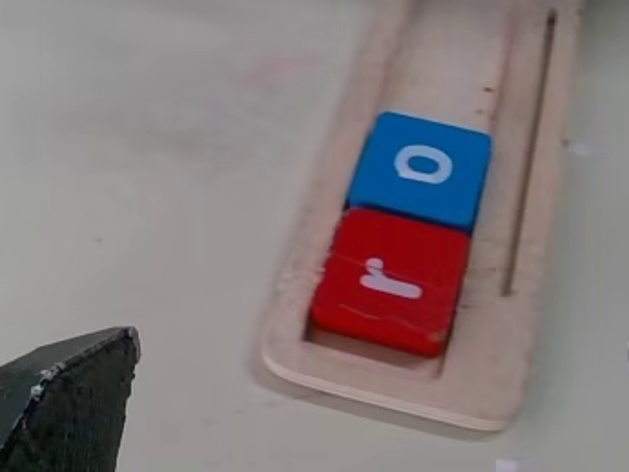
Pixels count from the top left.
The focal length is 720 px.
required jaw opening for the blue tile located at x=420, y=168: 3 cm
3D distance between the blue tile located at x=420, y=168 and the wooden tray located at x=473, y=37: 6 cm
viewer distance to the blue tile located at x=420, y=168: 18 cm
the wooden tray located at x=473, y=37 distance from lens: 21 cm
